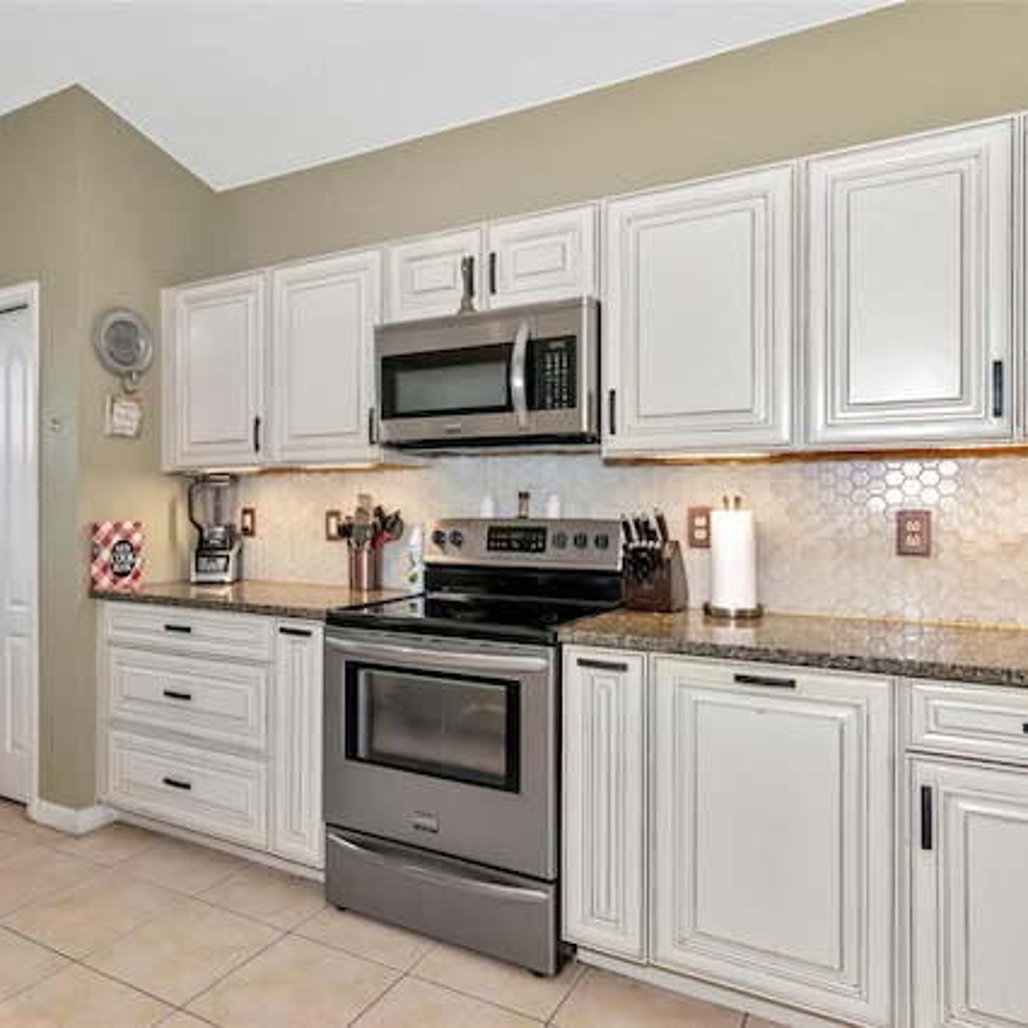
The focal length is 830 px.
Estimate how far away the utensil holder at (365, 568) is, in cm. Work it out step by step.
Edge pixels: (366, 544), (366, 592)
Real size ≈ 19.0 cm
Apparent size = 592 − 544 = 48 px
Depth = focal length × real size ÷ apparent size = 830 × 19.0 ÷ 48 = 328.5 cm
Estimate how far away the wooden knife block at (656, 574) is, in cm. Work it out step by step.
Edge pixels: (668, 541), (667, 613)
Real size ≈ 22.3 cm
Apparent size = √((668 − 667)² + (613 − 541)²) = 72 px
Depth = focal length × real size ÷ apparent size = 830 × 22.3 ÷ 72 = 257.1 cm
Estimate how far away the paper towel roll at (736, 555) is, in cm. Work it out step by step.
Edge pixels: (733, 508), (733, 617)
Real size ≈ 32.4 cm
Apparent size = 617 − 508 = 109 px
Depth = focal length × real size ÷ apparent size = 830 × 32.4 ÷ 109 = 246.7 cm
